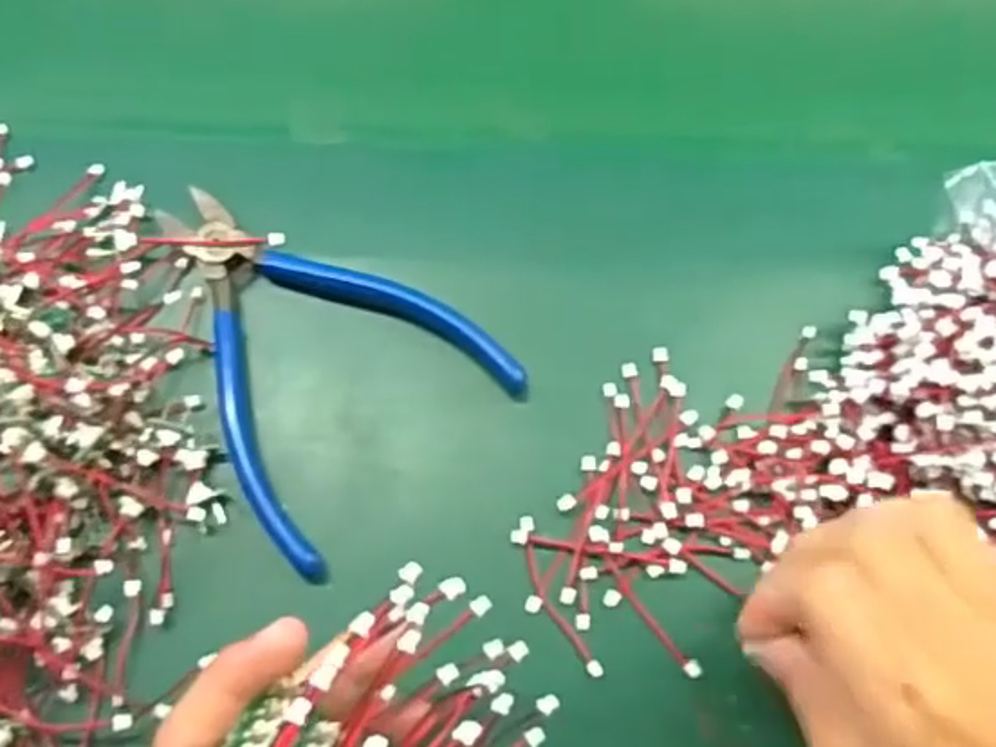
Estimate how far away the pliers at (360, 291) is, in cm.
36.6
